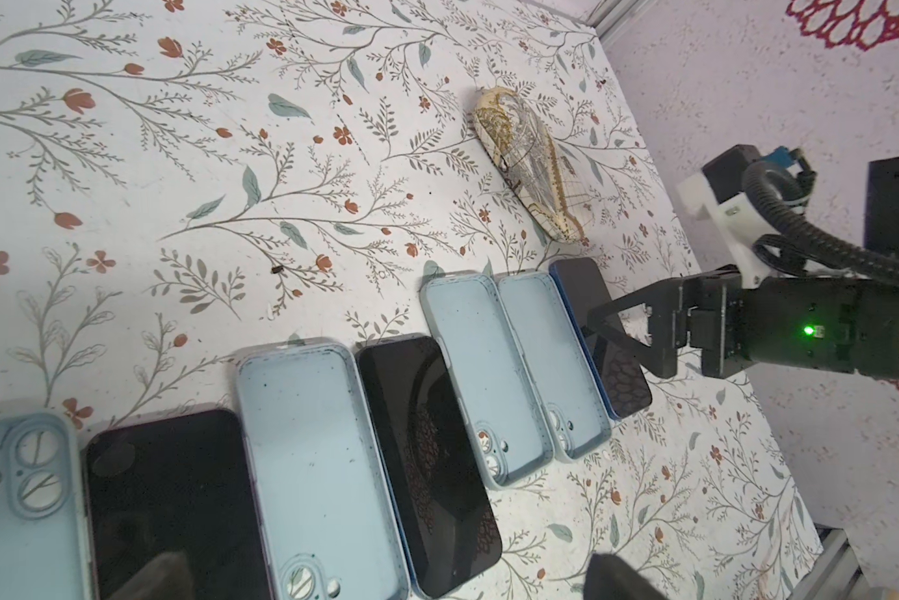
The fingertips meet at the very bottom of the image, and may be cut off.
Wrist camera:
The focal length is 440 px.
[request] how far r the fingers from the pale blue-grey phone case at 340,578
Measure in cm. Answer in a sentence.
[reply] The distance from the fingertips to the pale blue-grey phone case at 340,578 is 16.1 cm.
